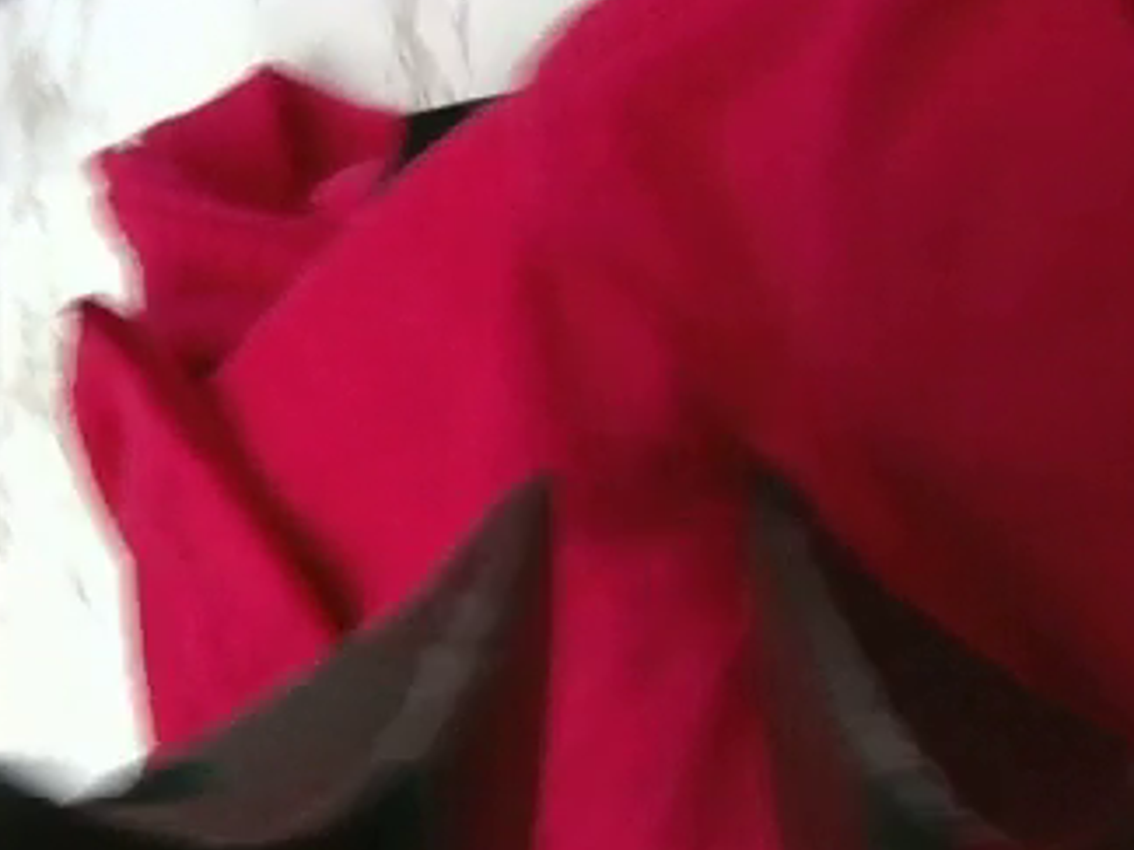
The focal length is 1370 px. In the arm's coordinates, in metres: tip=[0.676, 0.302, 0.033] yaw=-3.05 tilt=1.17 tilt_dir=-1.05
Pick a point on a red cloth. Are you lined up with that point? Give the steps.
Red cloth: at (915, 197)
Where the gripper would land, going straight down: (667, 515)
Error right in the picture ≈ 0.036 m
Error up in the picture ≈ 0.030 m
Picture right, in the arm's axes = (cos(yaw), sin(yaw)) = (cos(-3.05), sin(-3.05)) = (-0.996, -0.091)
Picture up, in the arm's axes = (-sin(yaw), cos(yaw)) = (0.091, -0.996)
Move = error right × picture right + error up × picture up = 0.036 × (-0.996, -0.091) + 0.030 × (0.091, -0.996) = (-0.033, -0.033) m
Target = tip + move = (0.676, 0.302) + (-0.033, -0.033) = (0.643, 0.269) m
Length of the move = √((-0.033)² + (-0.033)²) = 0.047 m
Lined up (within 0.02 m)? 0.047 ≥ 0.02, so no
